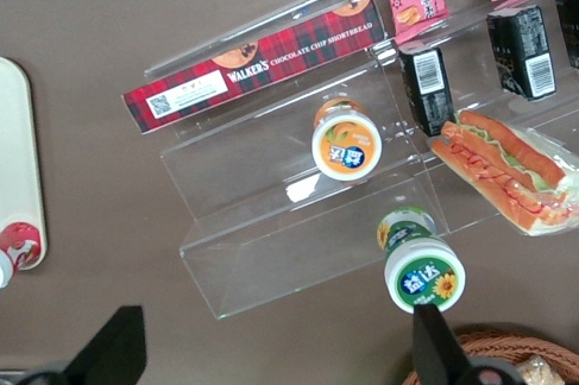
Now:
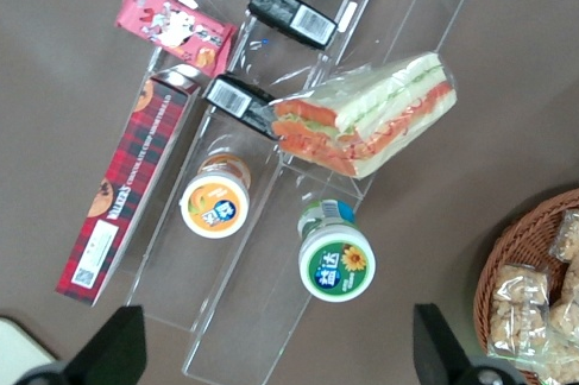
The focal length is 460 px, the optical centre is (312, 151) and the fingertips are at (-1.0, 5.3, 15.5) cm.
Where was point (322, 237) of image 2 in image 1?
[439, 249]
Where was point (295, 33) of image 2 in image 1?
[519, 68]
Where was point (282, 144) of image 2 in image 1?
[436, 143]
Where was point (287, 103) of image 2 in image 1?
[483, 120]
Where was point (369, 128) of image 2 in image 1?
[567, 201]
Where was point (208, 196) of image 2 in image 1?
[352, 136]
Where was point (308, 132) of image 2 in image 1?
[496, 160]
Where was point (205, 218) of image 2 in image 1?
[332, 150]
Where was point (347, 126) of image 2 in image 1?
[563, 190]
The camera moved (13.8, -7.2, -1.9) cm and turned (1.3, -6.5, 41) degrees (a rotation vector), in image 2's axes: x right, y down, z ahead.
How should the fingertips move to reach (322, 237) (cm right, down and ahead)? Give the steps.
Same point in image 1: (439, 249)
Lens distortion: small
Without the rotation = (439, 249) rotated by (-1.3, 6.5, -41) degrees = (532, 133)
Shift in x = 532 - 322 = 210 px
Pixels from centre = 532 - 312 = 220 px
Depth = (focal length * move right - pixels from centre * move ahead) / shift = (460 * 13.8 - 220 * (-1.9)) / 210 = (6348 - (-418)) / 210 = 6766 / 210 = 32.2 cm
Right of the camera = (x - centre x) * depth / focal length = (322 - 312) * 32.2 / 460 = 0.7 cm
Down from the camera = (y - centre y) * depth / focal length = (237 - 151) * 32.2 / 460 = 6.0 cm
Offset = (right, down, depth) - fingertips = (0.7, 6.0, 32.2) - (-1.0, 5.3, 15.5) = (1.7, 0.7, 16.7) cm
If I closed now, would that point be between the fingertips? no
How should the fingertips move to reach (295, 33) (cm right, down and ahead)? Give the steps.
Same point in image 1: (519, 68)
Lens distortion: small
Without the rotation = (519, 68) rotated by (-1.3, 6.5, -41) degrees = (470, -64)
Shift in x = 470 - 295 = 175 px
Pixels from centre = 470 - 312 = 158 px
Depth = (focal length * move right - pixels from centre * move ahead) / shift = (460 * 13.8 - 158 * (-1.9)) / 175 = (6348 - (-300.2)) / 175 = 6648.2 / 175 = 38.0 cm
Right of the camera = (x - centre x) * depth / focal length = (295 - 312) * 38.0 / 460 = -1.4 cm
Down from the camera = (y - centre y) * depth / focal length = (33 - 151) * 38.0 / 460 = -9.7 cm
Offset = (right, down, depth) - fingertips = (-1.4, -9.7, 38.0) - (-1.0, 5.3, 15.5) = (-0.4, -15.0, 22.5) cm
If I closed now, would that point be between the fingertips? no
